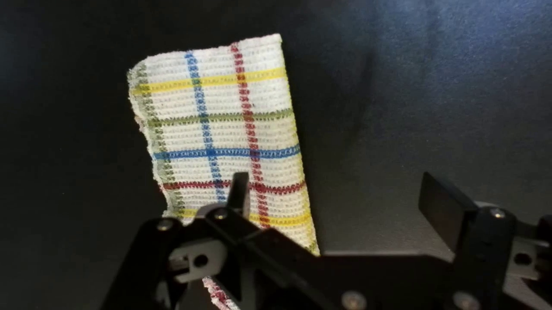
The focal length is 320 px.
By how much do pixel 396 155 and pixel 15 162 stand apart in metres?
0.362

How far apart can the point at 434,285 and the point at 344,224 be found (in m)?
0.193

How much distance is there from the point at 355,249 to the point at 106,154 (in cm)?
24.3

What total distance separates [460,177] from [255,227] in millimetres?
201

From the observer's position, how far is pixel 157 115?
0.260 meters

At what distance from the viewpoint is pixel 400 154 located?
245mm

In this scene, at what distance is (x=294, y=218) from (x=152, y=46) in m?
0.182

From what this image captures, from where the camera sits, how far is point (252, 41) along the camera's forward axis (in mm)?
230

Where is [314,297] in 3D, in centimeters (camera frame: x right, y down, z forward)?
(0.8, 3.2, 7.2)

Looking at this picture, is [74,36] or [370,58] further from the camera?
[74,36]

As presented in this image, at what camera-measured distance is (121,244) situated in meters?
0.328

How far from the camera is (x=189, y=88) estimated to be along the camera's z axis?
0.816ft

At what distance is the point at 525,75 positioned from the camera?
0.699ft

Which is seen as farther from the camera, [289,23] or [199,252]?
[289,23]

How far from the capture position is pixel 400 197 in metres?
0.257

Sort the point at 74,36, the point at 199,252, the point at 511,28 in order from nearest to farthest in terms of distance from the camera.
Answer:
1. the point at 199,252
2. the point at 511,28
3. the point at 74,36

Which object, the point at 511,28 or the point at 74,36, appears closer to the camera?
the point at 511,28

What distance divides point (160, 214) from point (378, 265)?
0.259m

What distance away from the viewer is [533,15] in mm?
201

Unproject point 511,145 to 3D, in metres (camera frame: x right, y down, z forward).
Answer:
(0.169, -0.008, 0.229)

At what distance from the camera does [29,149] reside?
31.0 centimetres

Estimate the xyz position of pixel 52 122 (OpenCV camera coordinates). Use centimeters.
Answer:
(-21.0, -3.1, 29.6)

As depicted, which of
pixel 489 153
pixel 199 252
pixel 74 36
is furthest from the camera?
pixel 74 36
